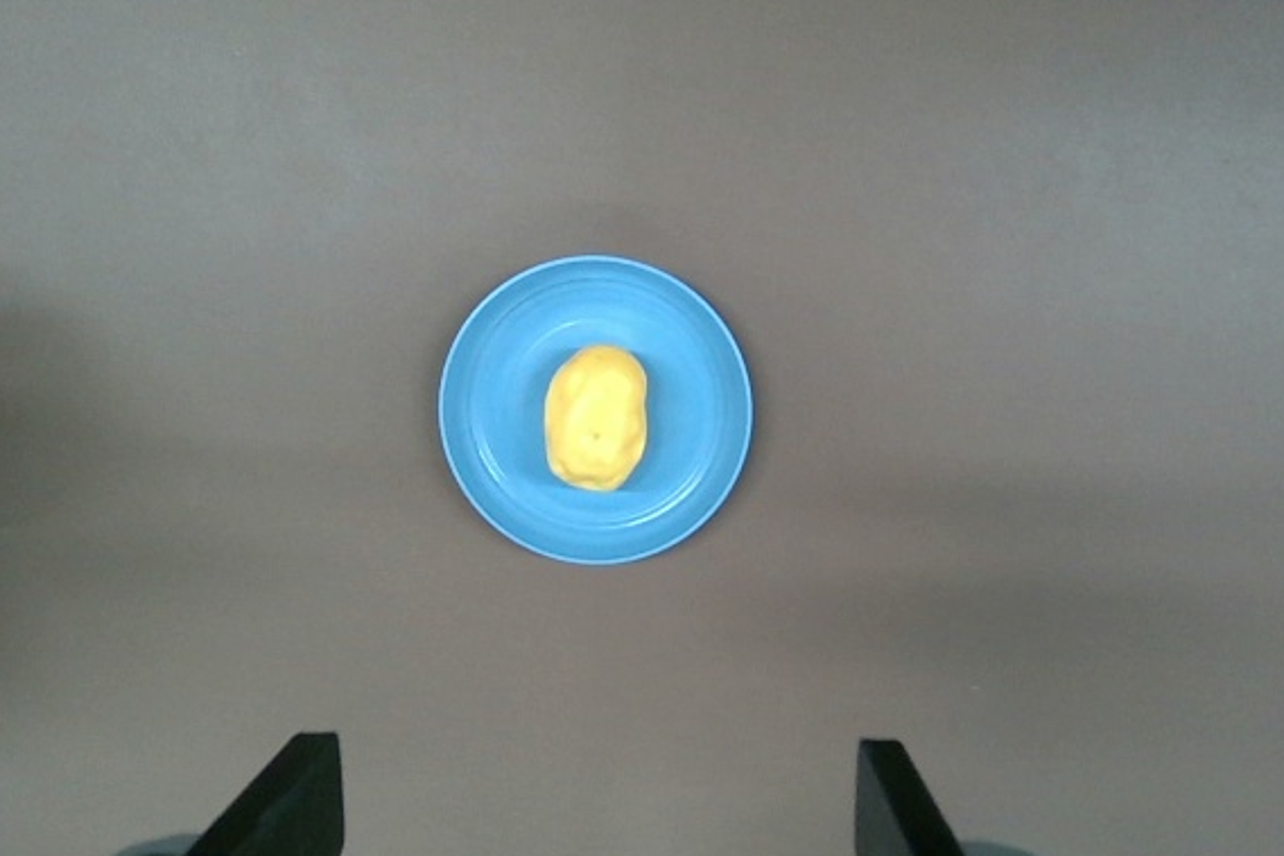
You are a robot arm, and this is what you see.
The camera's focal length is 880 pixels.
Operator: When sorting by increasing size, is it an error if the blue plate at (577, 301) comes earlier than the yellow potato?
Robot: yes
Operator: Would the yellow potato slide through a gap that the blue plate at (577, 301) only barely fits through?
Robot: yes
